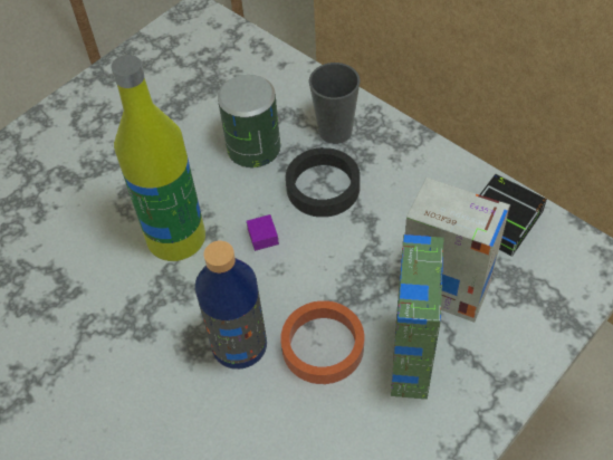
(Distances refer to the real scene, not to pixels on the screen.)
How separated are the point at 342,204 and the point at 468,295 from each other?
21.7 cm

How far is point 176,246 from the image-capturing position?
1073 mm

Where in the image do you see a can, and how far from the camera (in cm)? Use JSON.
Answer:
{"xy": [249, 121], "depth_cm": 109.8}

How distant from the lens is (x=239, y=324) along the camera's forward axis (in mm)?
925

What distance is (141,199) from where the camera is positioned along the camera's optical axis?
39.31 inches

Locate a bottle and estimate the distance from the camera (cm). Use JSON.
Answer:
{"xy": [155, 169], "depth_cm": 95.1}

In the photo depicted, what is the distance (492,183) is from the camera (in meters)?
1.111

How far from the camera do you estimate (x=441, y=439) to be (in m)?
0.948

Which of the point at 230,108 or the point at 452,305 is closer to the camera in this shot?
the point at 452,305

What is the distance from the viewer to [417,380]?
938mm

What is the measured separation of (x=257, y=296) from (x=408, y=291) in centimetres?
17.0

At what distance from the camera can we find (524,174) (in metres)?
1.595

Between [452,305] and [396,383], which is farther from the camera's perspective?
[452,305]

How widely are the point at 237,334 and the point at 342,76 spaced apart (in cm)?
40.6

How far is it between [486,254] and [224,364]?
1.069 ft

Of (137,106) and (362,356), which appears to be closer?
(137,106)

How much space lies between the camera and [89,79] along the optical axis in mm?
1290

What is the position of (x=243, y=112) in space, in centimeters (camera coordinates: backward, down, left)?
(-109.1, -14.7, 7.8)

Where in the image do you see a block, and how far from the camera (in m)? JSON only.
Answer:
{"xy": [262, 232], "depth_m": 1.093}

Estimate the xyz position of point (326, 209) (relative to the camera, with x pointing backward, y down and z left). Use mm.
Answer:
(-1114, -26, -26)
